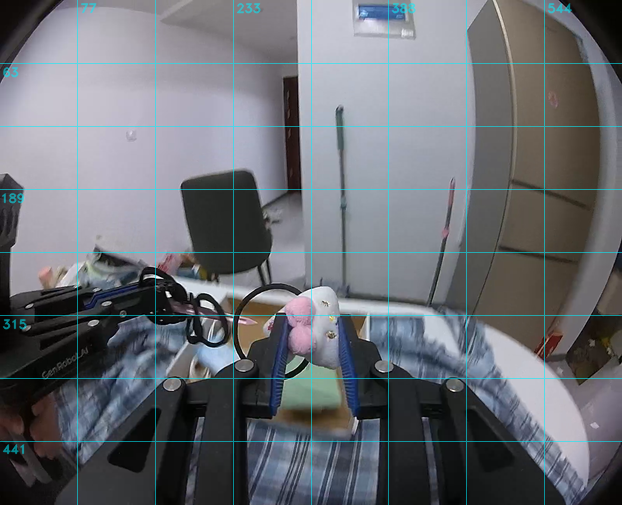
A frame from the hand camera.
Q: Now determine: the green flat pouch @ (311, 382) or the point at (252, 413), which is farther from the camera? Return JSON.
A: {"value": "green flat pouch @ (311, 382)"}
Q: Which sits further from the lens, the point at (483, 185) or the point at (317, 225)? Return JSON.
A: {"value": "point at (317, 225)"}
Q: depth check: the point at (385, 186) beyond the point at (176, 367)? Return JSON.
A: {"value": true}
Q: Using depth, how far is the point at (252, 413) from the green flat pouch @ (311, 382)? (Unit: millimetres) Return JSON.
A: {"value_mm": 199}
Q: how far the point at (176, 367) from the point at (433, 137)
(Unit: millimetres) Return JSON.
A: {"value_mm": 1327}
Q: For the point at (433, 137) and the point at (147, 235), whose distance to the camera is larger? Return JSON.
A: {"value": "point at (147, 235)"}
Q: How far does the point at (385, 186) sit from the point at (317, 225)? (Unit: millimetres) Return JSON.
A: {"value_mm": 468}
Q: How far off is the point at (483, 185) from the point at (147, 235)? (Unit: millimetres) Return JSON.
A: {"value_mm": 2281}
